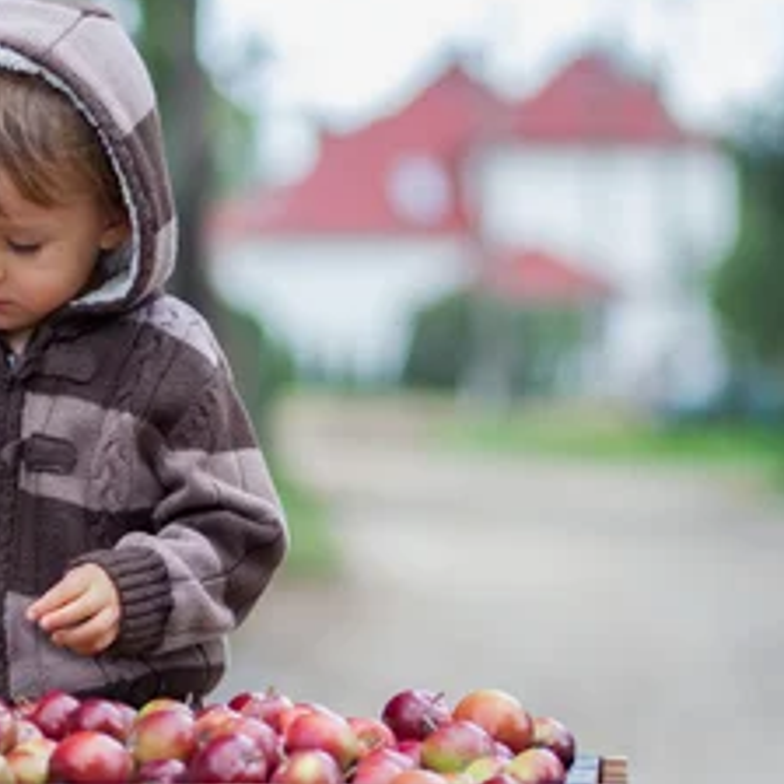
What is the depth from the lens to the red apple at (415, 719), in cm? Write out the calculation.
Opposite edges: (380, 714), (450, 714)
Real size across the view: about 8.5 cm
Size in pixels = 450 - 380 = 70 px
Focal length: about 5870 px
Depth = focal length * real size / size in pixels = 5870 * 8.5 / 70 = 712.8 cm
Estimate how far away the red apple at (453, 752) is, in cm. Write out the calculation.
Opposite edges: (420, 765), (485, 730)
Real size across the view: about 8.5 cm
Size in pixels = sqrt((485 - 420)^2 + (765 - 730)^2) = 74 px
Depth = focal length * real size / size in pixels = 5870 * 8.5 / 74 = 674.3 cm
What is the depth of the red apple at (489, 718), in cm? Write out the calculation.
Opposite edges: (459, 700), (530, 743)
Real size across the view: about 10.1 cm
Size in pixels = sqrt((530 - 459)^2 + (743 - 700)^2) = 83 px
Depth = focal length * real size / size in pixels = 5870 * 10.1 / 83 = 714.3 cm
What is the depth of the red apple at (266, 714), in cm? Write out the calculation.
Opposite edges: (234, 696), (288, 723)
Real size across the view: about 7.3 cm
Size in pixels = sqrt((288 - 234)^2 + (723 - 696)^2) = 60 px
Depth = focal length * real size / size in pixels = 5870 * 7.3 / 60 = 714.2 cm
